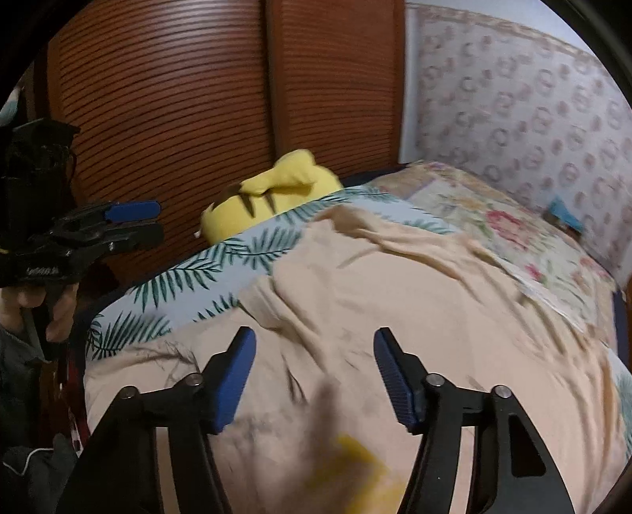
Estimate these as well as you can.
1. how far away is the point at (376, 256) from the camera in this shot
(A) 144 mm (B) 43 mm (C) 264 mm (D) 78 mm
(C)
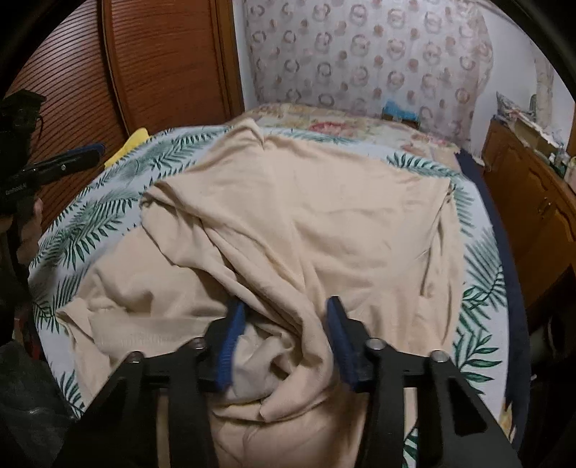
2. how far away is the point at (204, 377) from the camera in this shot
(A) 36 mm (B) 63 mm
(B)
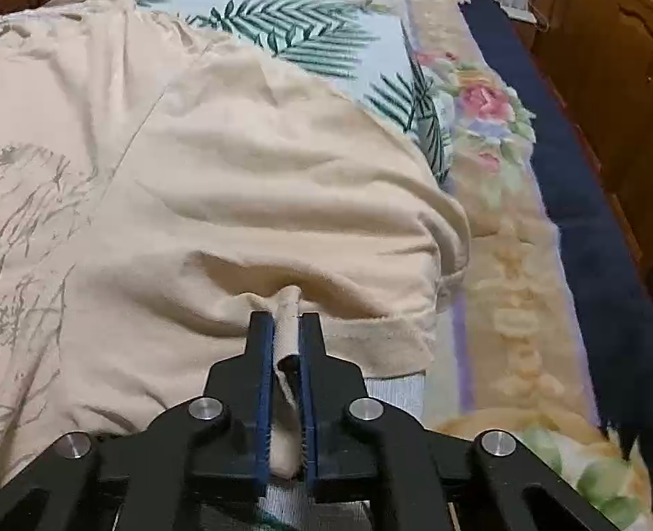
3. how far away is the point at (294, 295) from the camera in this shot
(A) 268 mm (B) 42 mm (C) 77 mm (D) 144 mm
(D)
